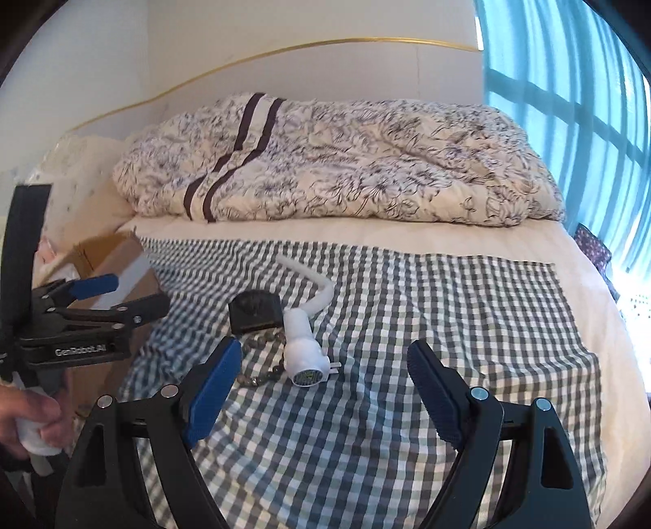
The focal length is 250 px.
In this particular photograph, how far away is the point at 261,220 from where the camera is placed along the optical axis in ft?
1.965

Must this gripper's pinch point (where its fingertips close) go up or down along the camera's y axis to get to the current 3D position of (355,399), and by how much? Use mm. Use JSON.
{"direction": "down", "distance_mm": 93}

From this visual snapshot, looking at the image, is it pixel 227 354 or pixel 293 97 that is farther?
pixel 293 97

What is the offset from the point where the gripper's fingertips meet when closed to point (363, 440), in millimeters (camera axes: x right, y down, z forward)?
(36, 123, 72)

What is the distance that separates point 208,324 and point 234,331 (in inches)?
2.43

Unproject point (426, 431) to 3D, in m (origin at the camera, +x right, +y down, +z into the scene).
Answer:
(0.099, 0.154, 0.194)

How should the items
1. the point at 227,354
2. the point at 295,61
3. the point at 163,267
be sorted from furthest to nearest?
the point at 295,61 → the point at 163,267 → the point at 227,354

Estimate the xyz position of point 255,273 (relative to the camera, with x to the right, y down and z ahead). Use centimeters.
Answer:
(-11.7, 0.0, 41.3)

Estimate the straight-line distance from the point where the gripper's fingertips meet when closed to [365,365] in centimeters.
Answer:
16.3

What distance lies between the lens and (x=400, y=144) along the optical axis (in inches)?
24.96

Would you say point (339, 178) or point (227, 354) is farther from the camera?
point (339, 178)

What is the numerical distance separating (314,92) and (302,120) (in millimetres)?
359

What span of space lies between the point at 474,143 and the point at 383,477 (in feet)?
2.436

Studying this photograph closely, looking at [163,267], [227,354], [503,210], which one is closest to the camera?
[227,354]

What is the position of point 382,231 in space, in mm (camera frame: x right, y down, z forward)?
(116, -85, 494)

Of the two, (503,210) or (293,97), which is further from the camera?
(293,97)

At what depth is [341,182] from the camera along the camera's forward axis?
0.528 meters

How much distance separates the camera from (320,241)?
0.491 metres

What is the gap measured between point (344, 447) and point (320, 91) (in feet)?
4.436

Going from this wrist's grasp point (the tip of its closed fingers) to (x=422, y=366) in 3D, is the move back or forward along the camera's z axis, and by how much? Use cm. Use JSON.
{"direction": "back", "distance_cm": 3.3}

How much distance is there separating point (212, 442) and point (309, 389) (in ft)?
0.402

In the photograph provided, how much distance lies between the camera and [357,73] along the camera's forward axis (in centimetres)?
91.9

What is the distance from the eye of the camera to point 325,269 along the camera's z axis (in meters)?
0.413

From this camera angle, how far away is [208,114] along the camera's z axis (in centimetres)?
80.4

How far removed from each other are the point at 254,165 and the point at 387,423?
2.485 feet

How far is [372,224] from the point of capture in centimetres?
51.9

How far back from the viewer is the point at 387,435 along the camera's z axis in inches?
7.74
